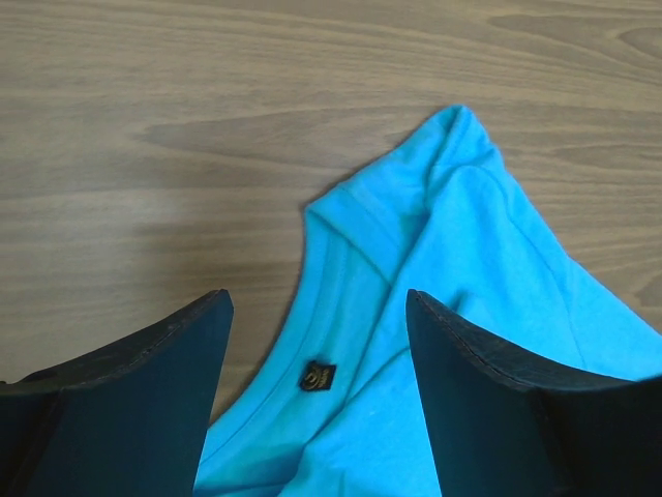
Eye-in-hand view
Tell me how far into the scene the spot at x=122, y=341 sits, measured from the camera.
95mm
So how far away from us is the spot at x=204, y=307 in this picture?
124mm
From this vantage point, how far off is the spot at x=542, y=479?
61mm
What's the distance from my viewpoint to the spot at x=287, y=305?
208mm
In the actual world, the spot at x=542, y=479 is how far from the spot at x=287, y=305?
157mm
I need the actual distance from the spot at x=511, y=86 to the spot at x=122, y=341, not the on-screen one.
238mm
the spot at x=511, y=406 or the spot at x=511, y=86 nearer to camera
the spot at x=511, y=406
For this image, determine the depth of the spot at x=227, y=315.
150mm
